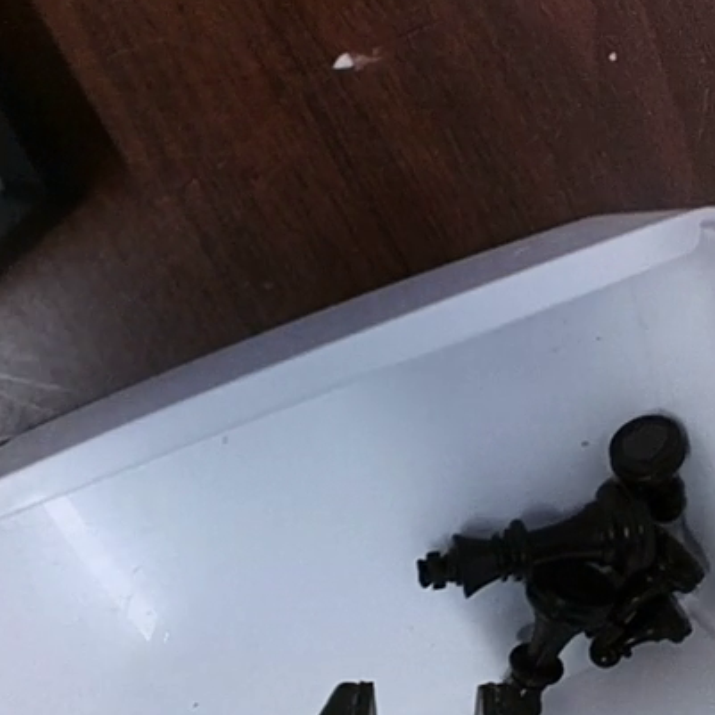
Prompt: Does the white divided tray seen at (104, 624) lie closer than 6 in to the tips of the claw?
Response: Yes

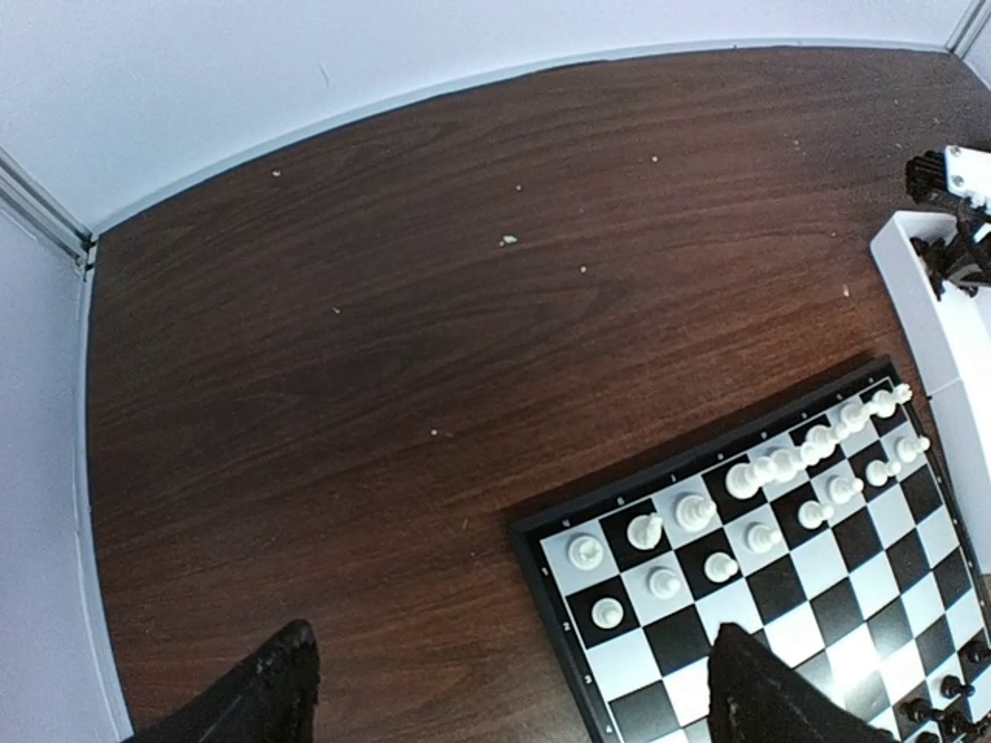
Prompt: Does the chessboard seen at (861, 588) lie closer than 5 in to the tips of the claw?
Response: No

